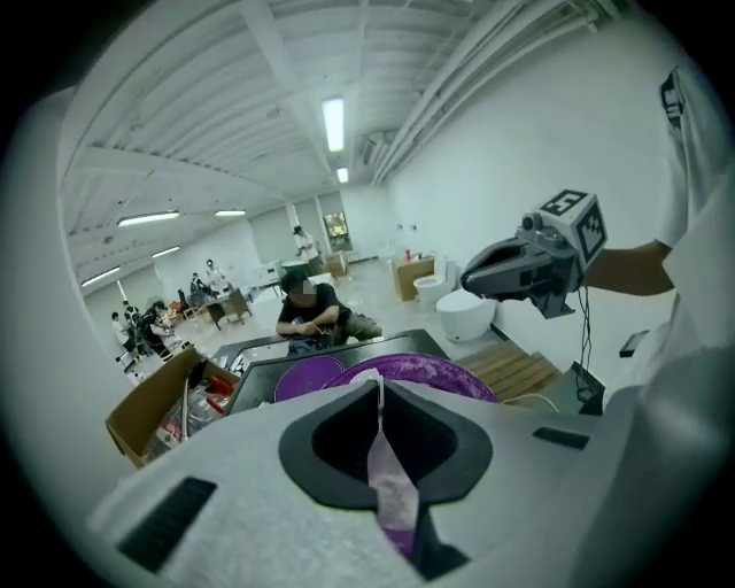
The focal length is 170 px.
Seen from the camera, the spot at pixel (408,210) lies further off than the spot at pixel (492,320) by about 1.9 m.
Relative to the camera, the spot at pixel (277,208) sits at a depth of 4.6 m.
The depth of the spot at pixel (454,221) is 2.2 m.
Going straight from the spot at pixel (298,331) to the spot at pixel (454,221) covers 2.4 m.
